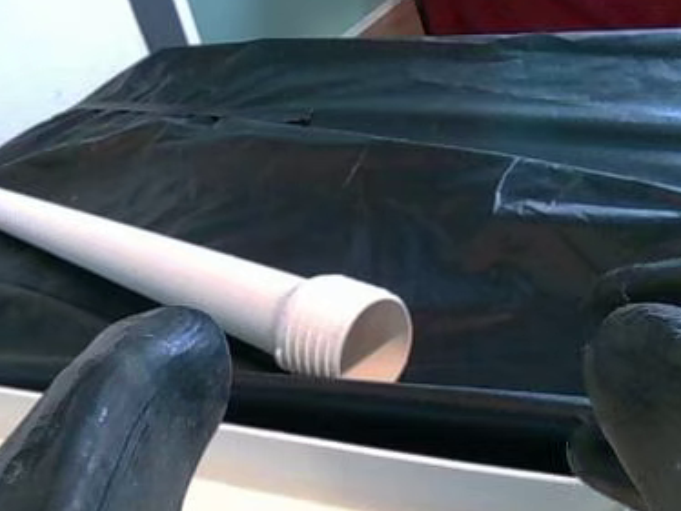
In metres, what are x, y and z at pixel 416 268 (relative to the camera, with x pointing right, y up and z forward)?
(0.042, -0.008, 0.412)

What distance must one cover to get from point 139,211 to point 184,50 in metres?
0.37

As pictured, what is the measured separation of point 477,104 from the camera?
57.3 centimetres

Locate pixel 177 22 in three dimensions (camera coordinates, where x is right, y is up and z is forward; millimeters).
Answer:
(-228, 324, 1039)

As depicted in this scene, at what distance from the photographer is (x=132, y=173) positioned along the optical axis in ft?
2.07

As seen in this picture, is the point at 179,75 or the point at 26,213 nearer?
the point at 26,213

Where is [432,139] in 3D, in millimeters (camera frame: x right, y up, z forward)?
(66, 84, 537)

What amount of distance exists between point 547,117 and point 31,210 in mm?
376

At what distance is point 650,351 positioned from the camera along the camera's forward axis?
85 millimetres

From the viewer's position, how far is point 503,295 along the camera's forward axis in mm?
375

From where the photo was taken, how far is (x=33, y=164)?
2.249ft

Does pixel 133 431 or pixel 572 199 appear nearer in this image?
pixel 133 431

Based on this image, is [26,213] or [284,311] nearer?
[284,311]

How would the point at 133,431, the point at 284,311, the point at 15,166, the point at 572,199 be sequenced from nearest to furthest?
the point at 133,431
the point at 284,311
the point at 572,199
the point at 15,166

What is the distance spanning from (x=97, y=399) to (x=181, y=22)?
1.05 metres

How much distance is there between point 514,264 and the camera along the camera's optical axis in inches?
15.56

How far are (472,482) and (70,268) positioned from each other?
1.252 ft

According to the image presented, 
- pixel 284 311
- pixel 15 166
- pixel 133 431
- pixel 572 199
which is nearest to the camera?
pixel 133 431

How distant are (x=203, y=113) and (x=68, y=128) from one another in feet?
0.52

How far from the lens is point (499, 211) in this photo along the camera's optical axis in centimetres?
44.1

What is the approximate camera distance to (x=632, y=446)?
0.294 ft

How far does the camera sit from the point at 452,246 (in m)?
0.42

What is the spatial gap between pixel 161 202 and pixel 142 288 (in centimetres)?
17.8
